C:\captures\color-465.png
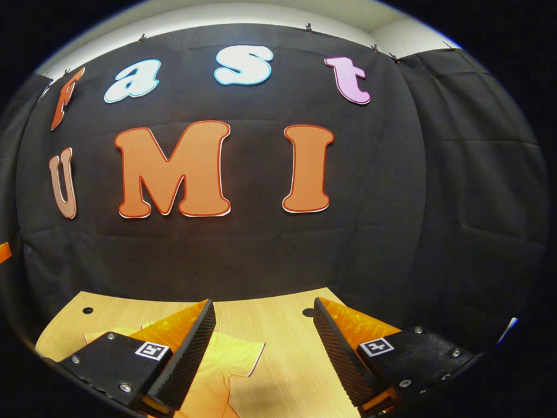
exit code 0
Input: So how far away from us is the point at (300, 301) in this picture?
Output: Looking through the camera, the point at (300, 301) is about 0.666 meters away.
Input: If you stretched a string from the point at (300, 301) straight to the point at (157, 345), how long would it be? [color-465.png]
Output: The point at (300, 301) and the point at (157, 345) are 0.704 meters apart.
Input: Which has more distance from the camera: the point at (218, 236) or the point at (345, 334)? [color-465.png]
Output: Looking at the point at (345, 334) and the point at (218, 236), the one further back is the point at (218, 236).
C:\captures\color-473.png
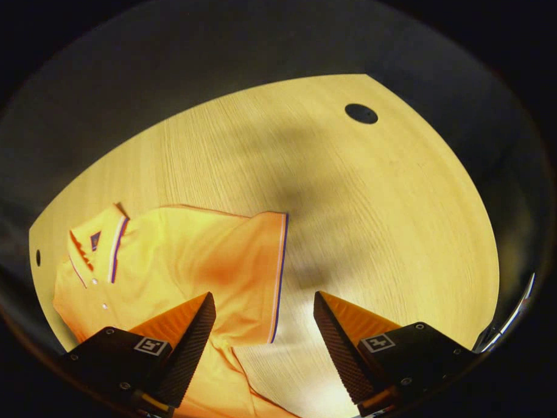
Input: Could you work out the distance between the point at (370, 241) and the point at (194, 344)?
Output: As the crow flies, the point at (370, 241) to the point at (194, 344) is 0.202 meters.
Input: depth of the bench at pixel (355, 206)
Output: The camera sees the bench at pixel (355, 206) at a depth of 0.220 meters.
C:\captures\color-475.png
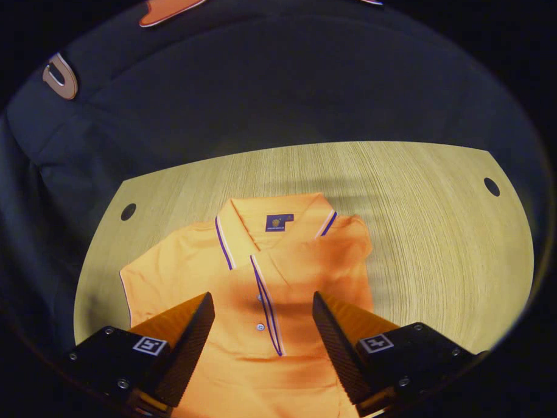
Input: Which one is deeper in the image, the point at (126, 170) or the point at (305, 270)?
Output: Of the point at (305, 270) and the point at (126, 170), the more distant from the viewpoint is the point at (126, 170).
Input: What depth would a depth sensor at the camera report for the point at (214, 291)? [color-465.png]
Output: The z-distance from the camera to the point at (214, 291) is 0.605 meters.
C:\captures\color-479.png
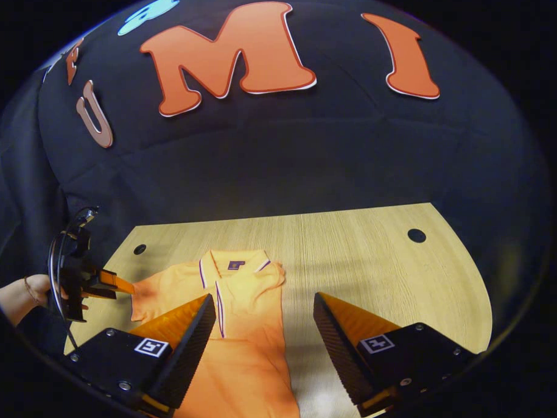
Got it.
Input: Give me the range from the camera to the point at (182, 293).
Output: From where the picture was taken, the point at (182, 293) is about 0.374 meters away.
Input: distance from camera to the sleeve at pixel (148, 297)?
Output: Seen from the camera, the sleeve at pixel (148, 297) lies at a depth of 0.359 meters.
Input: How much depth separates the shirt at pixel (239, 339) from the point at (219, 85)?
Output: How much farther the point at (219, 85) is than the shirt at pixel (239, 339) from the camera: 0.045 meters.
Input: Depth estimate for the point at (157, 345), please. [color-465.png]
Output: Seen from the camera, the point at (157, 345) lies at a depth of 0.057 meters.
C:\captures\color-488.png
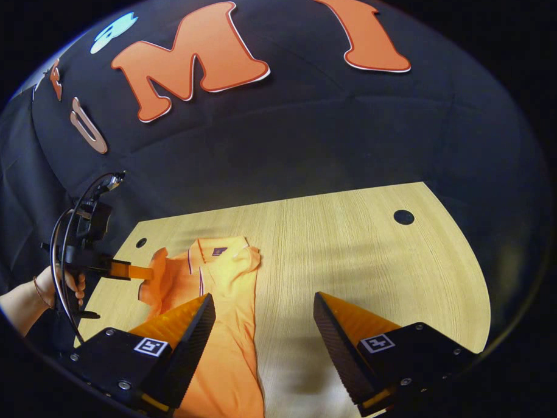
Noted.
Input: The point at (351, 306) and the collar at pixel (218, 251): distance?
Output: The Euclidean distance from the point at (351, 306) to the collar at pixel (218, 251) measures 0.408 meters.
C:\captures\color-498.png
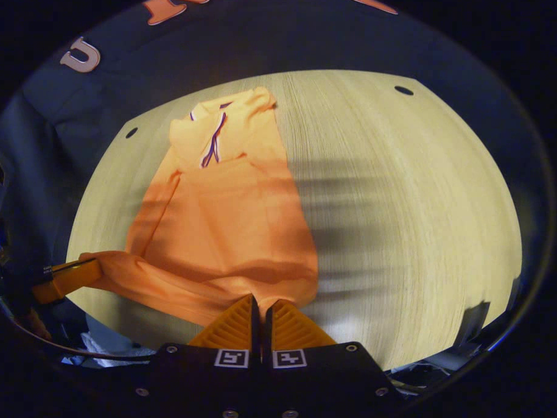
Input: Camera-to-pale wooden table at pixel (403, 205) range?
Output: From where the picture was taken, the pale wooden table at pixel (403, 205) is about 0.218 meters away.
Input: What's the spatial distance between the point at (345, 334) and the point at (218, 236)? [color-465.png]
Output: The estimated distance from the point at (218, 236) to the point at (345, 334) is 0.515 meters.
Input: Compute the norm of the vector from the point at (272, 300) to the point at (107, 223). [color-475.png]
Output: The segment joining the point at (272, 300) and the point at (107, 223) has a length of 0.481 meters.
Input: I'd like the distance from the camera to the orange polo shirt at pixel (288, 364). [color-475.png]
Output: The camera is separated from the orange polo shirt at pixel (288, 364) by 0.155 meters.
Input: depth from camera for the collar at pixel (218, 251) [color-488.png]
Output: The picture puts the collar at pixel (218, 251) at a depth of 0.465 meters.
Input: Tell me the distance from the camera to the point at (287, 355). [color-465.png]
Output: In camera coordinates, the point at (287, 355) has a depth of 0.383 meters.
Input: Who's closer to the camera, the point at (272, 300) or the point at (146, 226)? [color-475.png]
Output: Measured from the camera, the closer of the point at (272, 300) and the point at (146, 226) is the point at (272, 300).
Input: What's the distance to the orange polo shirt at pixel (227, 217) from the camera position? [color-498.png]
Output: The orange polo shirt at pixel (227, 217) sits 0.235 meters from the camera.
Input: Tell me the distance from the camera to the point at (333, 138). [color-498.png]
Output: The depth at the point at (333, 138) is 0.297 meters.
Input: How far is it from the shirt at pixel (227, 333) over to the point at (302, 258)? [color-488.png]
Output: Going straight from the shirt at pixel (227, 333) to the point at (302, 258) covers 0.233 meters.
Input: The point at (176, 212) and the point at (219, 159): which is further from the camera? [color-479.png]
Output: Comparing the point at (219, 159) and the point at (176, 212), the more distant object is the point at (176, 212).
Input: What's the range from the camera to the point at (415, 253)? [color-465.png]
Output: The point at (415, 253) is at a depth of 0.706 meters.
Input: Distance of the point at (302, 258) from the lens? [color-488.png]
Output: The distance from the camera to the point at (302, 258) is 0.408 meters.
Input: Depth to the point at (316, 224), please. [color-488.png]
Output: The z-distance from the camera to the point at (316, 224) is 0.486 meters.
